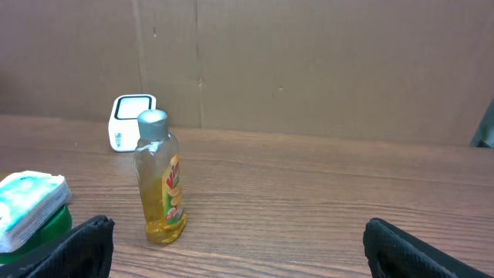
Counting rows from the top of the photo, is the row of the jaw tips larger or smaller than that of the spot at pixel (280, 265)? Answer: Smaller.
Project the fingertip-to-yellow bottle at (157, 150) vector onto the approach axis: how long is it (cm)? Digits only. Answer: 16.8
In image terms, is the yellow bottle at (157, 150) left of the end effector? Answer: Yes.
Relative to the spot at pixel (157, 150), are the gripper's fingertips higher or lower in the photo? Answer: Lower.
